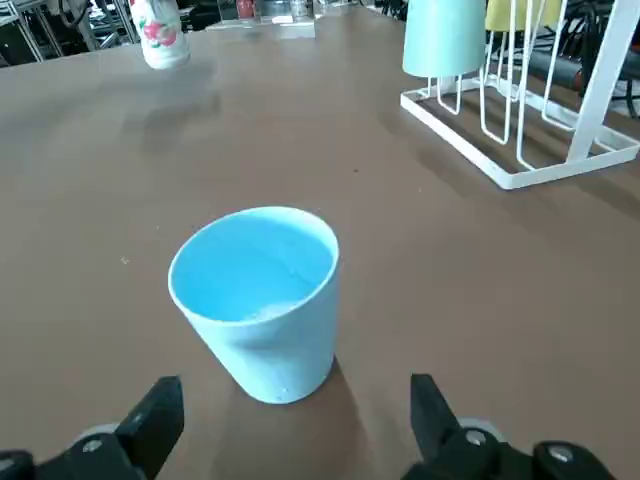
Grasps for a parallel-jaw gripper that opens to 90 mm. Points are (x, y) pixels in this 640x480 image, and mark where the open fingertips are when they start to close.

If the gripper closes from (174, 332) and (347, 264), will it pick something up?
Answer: Yes

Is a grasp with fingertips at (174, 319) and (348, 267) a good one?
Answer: Yes

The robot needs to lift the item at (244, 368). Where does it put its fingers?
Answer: [[173, 330], [352, 273]]

